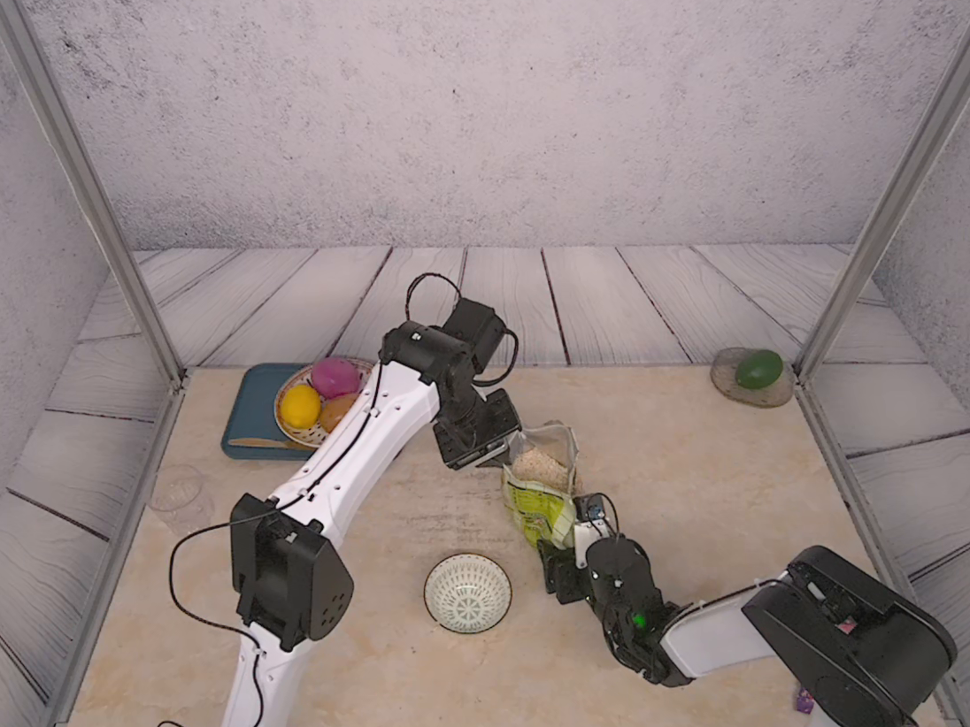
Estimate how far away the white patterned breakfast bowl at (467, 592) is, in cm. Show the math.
Endpoints: (436, 561), (498, 624)
Actual span ≈ 12.0 cm
Span in pixels = √((498 − 436)² + (624 − 561)²) = 88 px
Focal length ≈ 670 px
Depth = focal length × actual span / span in pixels = 670 × 12.0 / 88 = 91.4 cm
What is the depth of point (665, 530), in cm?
101.8
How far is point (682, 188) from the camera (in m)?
1.00
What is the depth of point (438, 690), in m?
0.87
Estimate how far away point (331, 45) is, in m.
0.85
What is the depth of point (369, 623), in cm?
92.5
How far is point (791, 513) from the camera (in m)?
1.04
